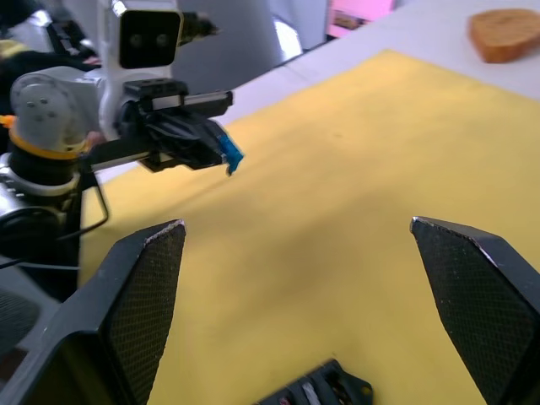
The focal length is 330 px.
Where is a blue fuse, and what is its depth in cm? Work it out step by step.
Position in the image: (233, 155)
Opposite edges: (229, 138), (236, 169)
Size in the image = sqrt((236 - 229)^2 + (169 - 138)^2) = 32 px
Real size: about 2.0 cm
Distance = focal length * real size / size in the image = 330 * 2.0 / 32 = 20.6 cm
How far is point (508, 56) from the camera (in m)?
0.41
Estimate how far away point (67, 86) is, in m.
0.27
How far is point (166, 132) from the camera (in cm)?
21.0
